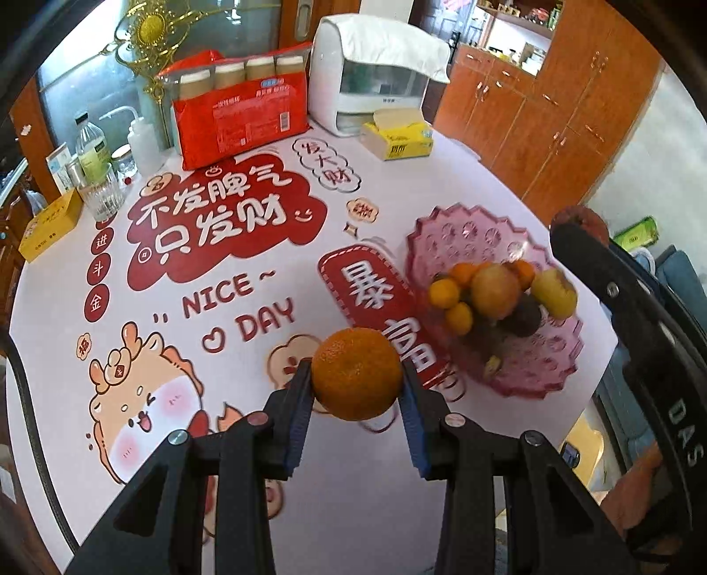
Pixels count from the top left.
Please determine how far apart the large yellow-red fruit @ 494,290 and the dark purple fruit @ 525,316 are. Answer in a sentence. -> In the real scene, the large yellow-red fruit @ 494,290 and the dark purple fruit @ 525,316 are separated by 6.9cm, point to point.
Compare the depth of the pink scalloped plate @ 464,230 and the printed tablecloth @ 237,376. Which is farther? Answer in a sentence. -> Given the pink scalloped plate @ 464,230 and the printed tablecloth @ 237,376, the farther one from the lens is the pink scalloped plate.
From where this photo was taken, how far away is the large yellow-red fruit @ 494,290? Answer in a sentence. -> The depth at the large yellow-red fruit @ 494,290 is 26.5cm.
Is the dark purple fruit @ 525,316 nearer the camera than the yellow tissue pack @ 397,134, or is it the reverse? Answer in a sentence. -> Of the dark purple fruit @ 525,316 and the yellow tissue pack @ 397,134, the one in front from the camera's view is the dark purple fruit.
